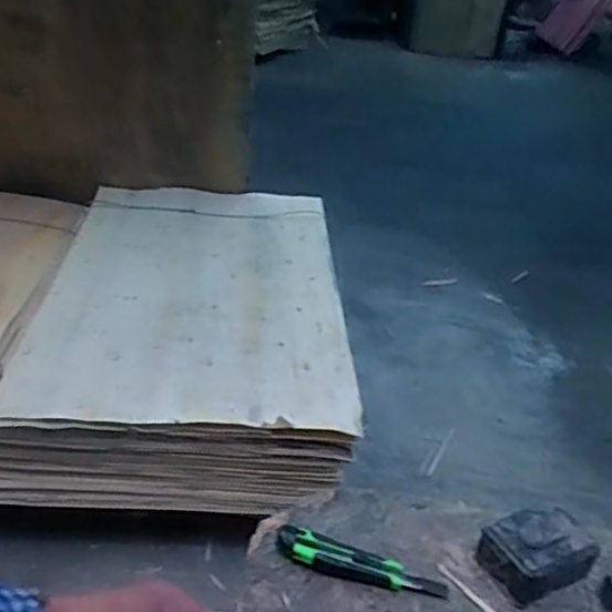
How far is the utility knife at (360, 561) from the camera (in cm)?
70.0
